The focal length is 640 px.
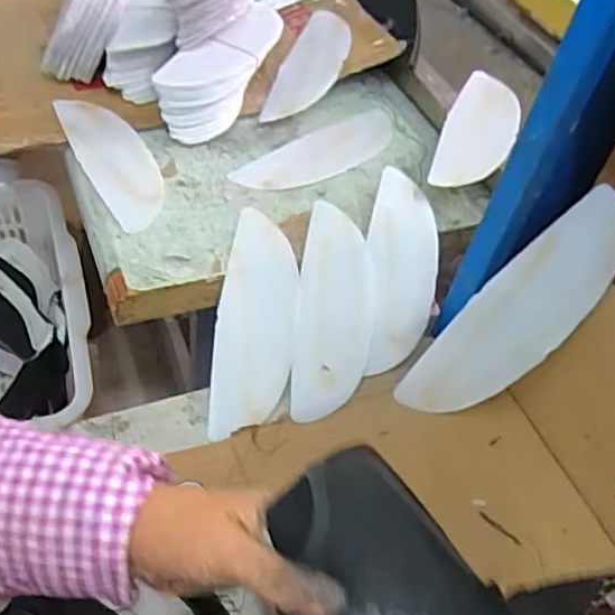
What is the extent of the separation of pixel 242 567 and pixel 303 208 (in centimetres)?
45.4

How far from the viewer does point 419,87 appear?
0.799 metres

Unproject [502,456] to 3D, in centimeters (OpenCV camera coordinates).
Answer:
(16.5, 13.0, 55.7)

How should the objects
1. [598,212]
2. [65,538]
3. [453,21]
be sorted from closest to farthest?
[65,538], [598,212], [453,21]

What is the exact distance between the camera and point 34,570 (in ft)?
0.968

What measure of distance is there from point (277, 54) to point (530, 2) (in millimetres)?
374

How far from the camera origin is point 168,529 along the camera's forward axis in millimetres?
285

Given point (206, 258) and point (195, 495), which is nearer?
point (195, 495)

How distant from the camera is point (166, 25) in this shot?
75.6 centimetres

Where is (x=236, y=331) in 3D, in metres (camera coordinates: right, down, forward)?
(-0.065, 0.023, 0.579)

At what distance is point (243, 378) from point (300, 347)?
2.35 inches

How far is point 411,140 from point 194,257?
309 millimetres

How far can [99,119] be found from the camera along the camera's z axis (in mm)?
738

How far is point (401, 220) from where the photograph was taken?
66.7cm

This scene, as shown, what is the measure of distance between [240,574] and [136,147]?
1.742ft

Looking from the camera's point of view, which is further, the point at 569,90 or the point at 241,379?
the point at 241,379

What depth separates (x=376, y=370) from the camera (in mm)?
595

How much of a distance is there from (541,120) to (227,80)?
357 millimetres

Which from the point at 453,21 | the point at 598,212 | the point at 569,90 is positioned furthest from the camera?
the point at 453,21

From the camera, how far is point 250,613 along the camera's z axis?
36.5cm

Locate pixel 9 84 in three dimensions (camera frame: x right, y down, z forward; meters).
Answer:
(-0.355, -0.259, 0.775)

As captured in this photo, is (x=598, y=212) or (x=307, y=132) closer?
(x=598, y=212)

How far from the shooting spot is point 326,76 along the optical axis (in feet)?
2.652
